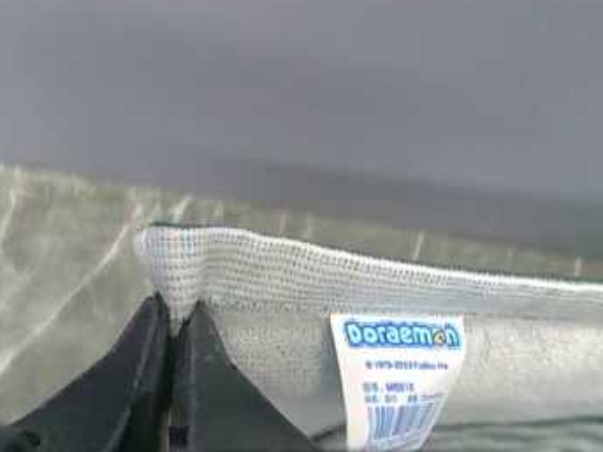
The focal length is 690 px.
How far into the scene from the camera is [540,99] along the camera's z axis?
1.112ft

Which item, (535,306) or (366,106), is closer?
(535,306)

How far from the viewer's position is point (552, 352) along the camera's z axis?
18.1cm

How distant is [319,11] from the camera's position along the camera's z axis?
266 mm

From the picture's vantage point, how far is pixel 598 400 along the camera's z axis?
191mm

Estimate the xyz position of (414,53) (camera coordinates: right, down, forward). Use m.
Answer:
(0.046, -0.072, 0.296)

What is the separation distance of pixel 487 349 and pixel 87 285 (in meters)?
0.27

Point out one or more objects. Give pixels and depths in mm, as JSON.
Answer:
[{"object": "hem", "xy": [183, 257], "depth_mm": 144}, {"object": "white label", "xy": [398, 379], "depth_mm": 163}]

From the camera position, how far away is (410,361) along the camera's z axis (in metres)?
0.17

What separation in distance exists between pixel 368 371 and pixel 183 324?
0.172 ft

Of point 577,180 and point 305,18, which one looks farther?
point 577,180

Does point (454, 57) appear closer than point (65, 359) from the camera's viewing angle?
Yes

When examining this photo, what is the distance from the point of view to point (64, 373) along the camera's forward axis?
0.37 metres

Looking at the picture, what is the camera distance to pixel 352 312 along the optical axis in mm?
168

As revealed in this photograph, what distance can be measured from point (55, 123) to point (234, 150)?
0.10m

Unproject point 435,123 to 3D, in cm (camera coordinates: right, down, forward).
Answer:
(6.6, -5.1, 36.0)

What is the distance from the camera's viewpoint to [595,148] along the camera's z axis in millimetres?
393

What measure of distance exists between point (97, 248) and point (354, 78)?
18.4 cm
